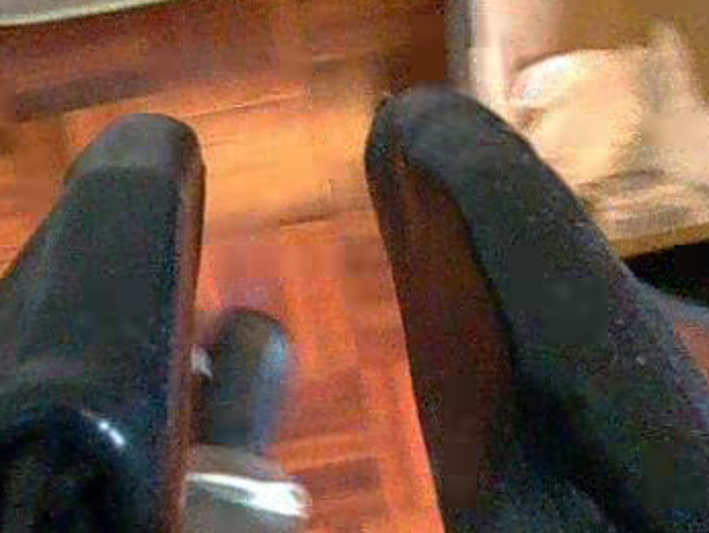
the spot at (x=366, y=332) distance to camera ... 27.0 in.
distance camera to the spot at (x=85, y=91) ... 25.9 in.
the spot at (x=679, y=11)/the spot at (x=171, y=478) farther from lens ... The spot at (x=679, y=11).
the spot at (x=572, y=264) camera range ... 2.6 in.
the spot at (x=510, y=501) camera depth ... 2.7 in.
3D distance between the spot at (x=85, y=91) and the spot at (x=572, y=264) ... 25.6 in.
3D distance between the spot at (x=510, y=501) and the spot at (x=171, y=478) ... 1.1 in.
